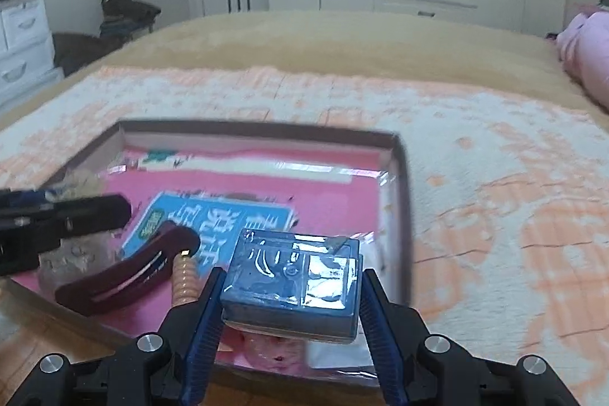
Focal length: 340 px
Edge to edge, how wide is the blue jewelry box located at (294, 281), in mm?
42mm
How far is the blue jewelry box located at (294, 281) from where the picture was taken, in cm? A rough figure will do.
10cm
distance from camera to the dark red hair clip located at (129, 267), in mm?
193mm
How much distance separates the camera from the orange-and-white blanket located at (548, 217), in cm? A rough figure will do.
24cm
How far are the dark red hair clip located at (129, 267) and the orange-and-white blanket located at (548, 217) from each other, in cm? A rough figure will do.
33cm
